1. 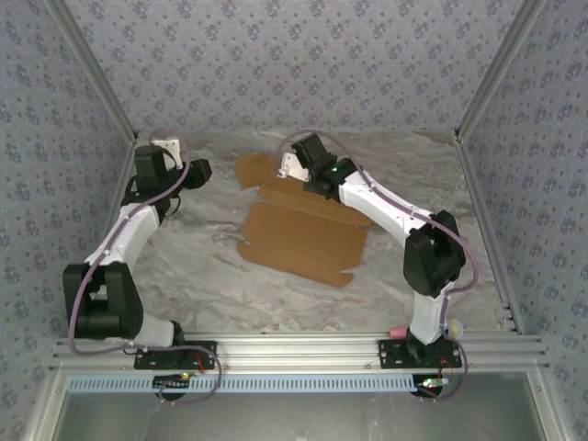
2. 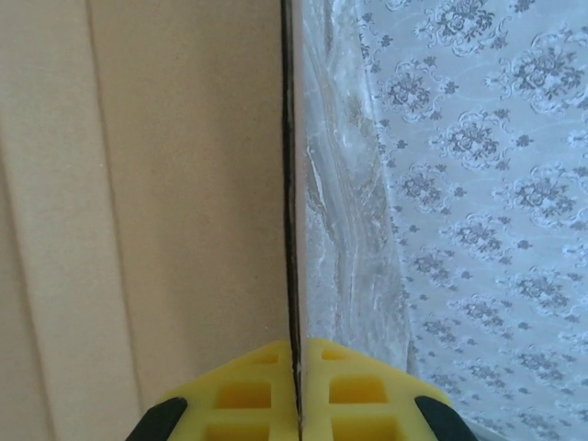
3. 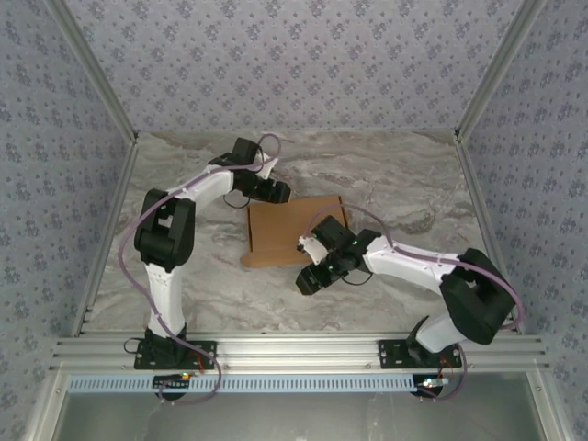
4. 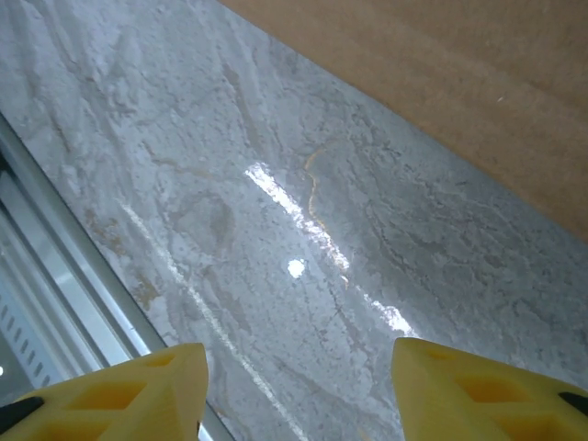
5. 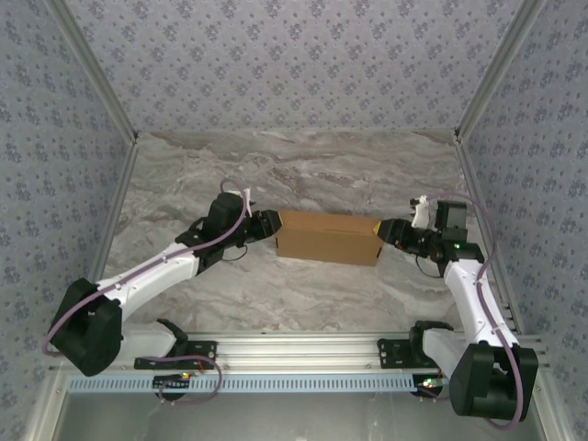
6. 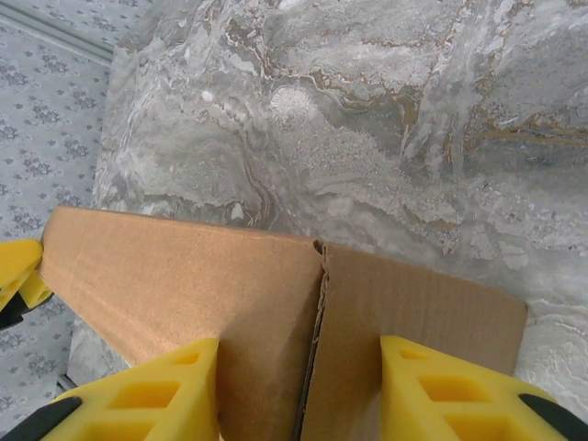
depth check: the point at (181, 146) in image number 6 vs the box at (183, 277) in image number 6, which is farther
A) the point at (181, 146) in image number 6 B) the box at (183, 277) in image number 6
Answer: A
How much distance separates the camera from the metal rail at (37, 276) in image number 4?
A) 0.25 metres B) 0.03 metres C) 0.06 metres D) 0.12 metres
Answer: A
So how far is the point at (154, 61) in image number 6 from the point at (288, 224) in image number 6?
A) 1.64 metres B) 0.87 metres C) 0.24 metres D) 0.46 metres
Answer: D
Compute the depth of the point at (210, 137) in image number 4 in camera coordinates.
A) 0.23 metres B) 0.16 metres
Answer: B
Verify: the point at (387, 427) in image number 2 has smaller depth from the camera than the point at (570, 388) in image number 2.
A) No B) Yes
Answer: B
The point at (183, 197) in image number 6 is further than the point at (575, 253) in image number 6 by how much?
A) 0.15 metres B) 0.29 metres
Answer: B
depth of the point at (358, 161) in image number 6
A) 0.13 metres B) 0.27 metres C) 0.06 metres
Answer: B
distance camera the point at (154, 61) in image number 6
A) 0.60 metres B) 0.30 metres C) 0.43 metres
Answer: A
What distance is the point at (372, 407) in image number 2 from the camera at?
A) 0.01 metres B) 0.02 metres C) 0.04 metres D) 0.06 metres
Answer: D
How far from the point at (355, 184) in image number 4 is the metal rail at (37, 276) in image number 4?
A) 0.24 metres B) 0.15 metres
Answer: A
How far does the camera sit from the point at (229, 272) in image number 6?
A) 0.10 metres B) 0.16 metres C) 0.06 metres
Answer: A
